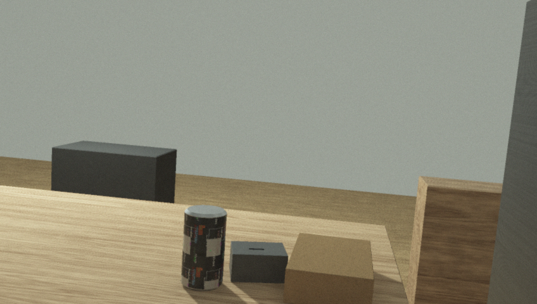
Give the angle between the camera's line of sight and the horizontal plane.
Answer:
7 degrees
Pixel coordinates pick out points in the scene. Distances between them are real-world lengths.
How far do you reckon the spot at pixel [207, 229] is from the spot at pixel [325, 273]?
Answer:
188 millimeters
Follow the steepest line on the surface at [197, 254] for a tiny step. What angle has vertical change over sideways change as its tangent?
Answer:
90 degrees
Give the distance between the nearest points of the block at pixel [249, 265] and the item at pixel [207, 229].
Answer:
15 millimeters
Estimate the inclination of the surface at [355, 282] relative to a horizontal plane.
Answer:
90 degrees
